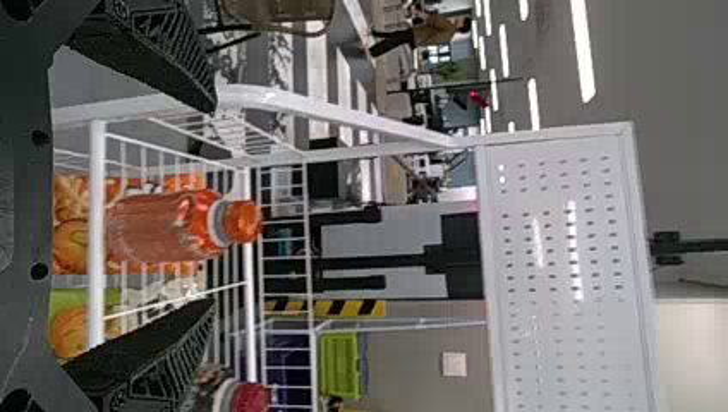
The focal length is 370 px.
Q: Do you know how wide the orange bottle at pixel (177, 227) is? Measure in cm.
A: I'd put it at 5.8 centimetres.
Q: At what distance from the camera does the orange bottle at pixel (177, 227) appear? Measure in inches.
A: 12.3 inches.
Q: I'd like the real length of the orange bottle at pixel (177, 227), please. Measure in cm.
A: close to 13.6 centimetres
